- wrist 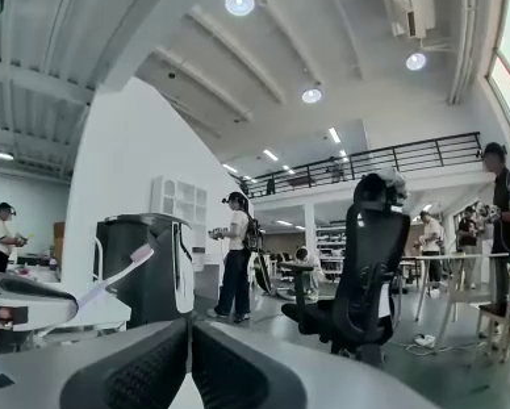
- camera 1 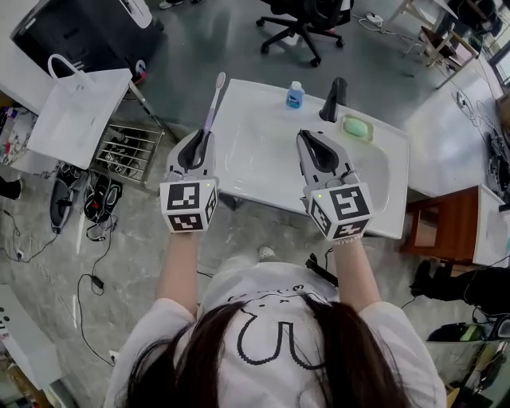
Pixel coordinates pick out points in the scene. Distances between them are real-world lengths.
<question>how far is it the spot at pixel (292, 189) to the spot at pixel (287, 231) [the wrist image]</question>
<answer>1.78 metres</answer>
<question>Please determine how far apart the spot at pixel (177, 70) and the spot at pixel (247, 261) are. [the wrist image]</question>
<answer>5.38 metres</answer>
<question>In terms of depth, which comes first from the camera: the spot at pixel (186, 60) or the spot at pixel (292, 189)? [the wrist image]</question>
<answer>the spot at pixel (186, 60)</answer>
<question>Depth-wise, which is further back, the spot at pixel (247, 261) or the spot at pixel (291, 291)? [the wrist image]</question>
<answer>the spot at pixel (291, 291)</answer>
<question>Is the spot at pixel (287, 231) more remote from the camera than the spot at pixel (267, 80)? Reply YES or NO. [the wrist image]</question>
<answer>YES</answer>
